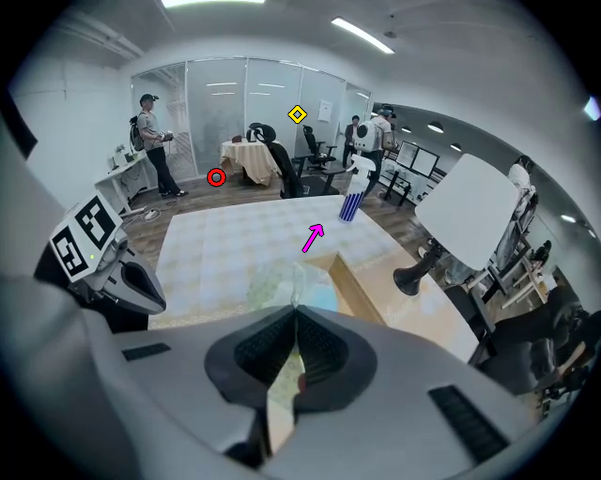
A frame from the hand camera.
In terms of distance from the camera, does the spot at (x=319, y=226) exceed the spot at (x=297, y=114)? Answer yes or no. no
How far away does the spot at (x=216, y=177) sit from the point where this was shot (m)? 2.64 metres
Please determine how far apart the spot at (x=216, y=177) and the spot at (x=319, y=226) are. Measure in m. 3.06 metres
